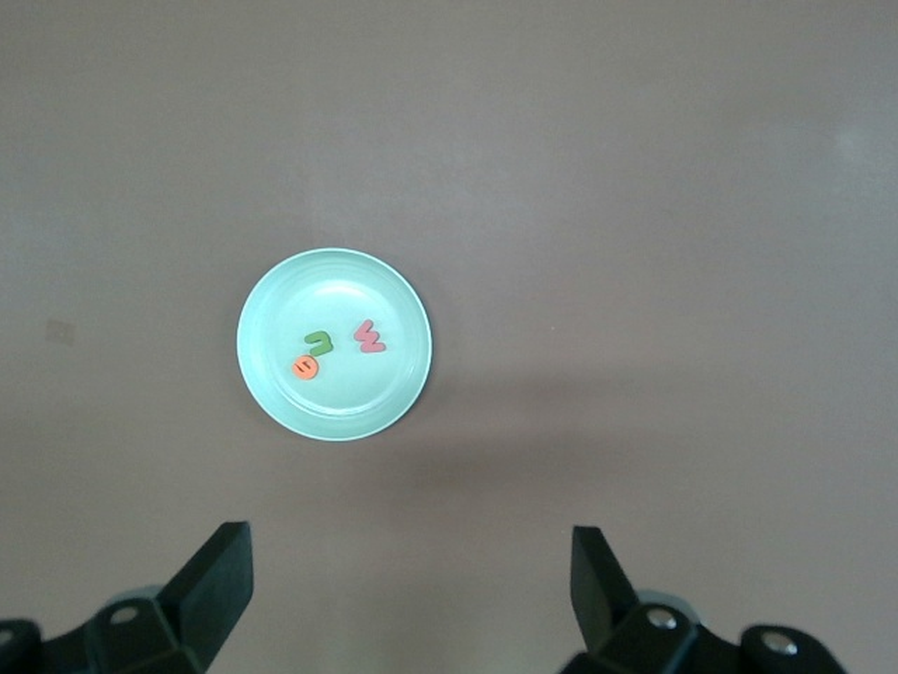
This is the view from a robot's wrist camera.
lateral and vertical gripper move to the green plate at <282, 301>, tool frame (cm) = 16 left, 5 up
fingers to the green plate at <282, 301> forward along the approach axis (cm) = 41
